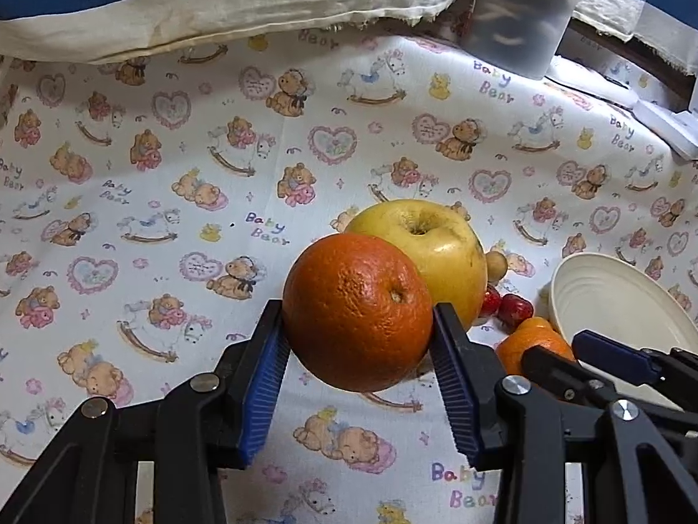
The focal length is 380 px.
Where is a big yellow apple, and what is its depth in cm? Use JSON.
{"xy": [430, 250], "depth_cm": 18.1}
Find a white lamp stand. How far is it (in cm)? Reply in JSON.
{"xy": [680, 131], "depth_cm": 25.7}
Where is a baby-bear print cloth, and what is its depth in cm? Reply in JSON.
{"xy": [108, 232], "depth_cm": 23.1}
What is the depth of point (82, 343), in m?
0.161
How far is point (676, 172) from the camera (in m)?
0.279
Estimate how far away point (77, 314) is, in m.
0.174
